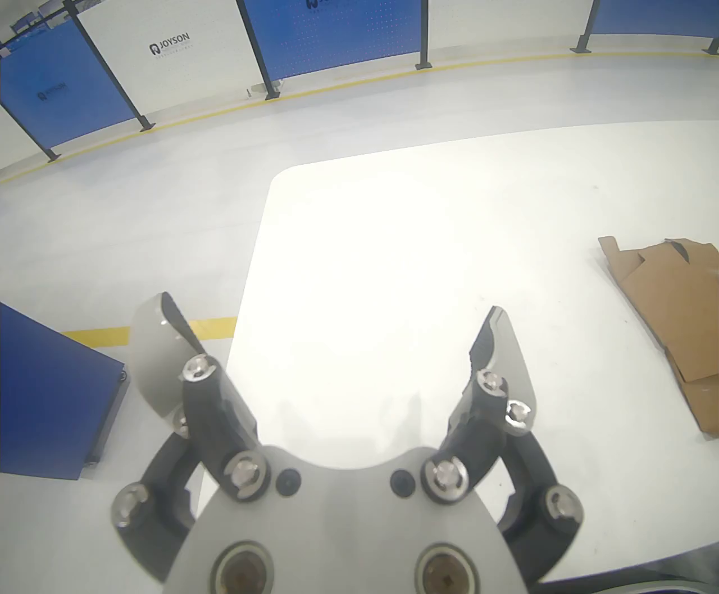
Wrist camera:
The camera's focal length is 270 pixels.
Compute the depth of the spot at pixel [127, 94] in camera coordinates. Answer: I'd say 2464 mm.
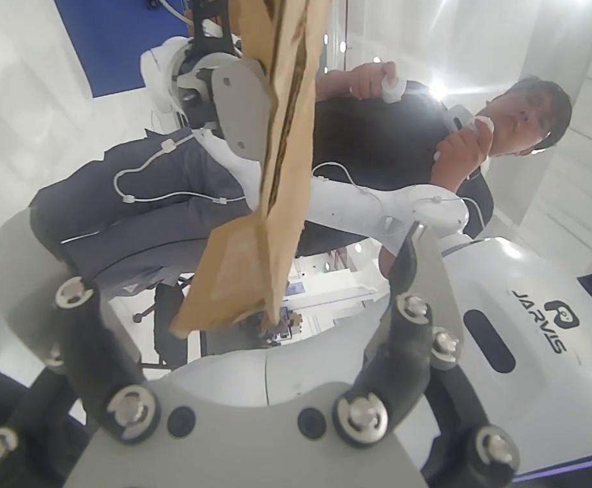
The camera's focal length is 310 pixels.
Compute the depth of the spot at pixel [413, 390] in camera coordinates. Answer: I'd say 75 mm.
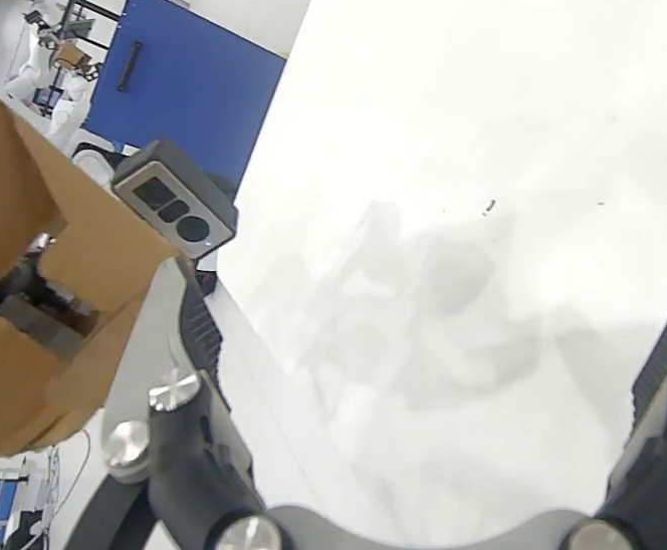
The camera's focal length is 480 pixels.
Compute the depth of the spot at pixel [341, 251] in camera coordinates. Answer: I'd say 423 mm.
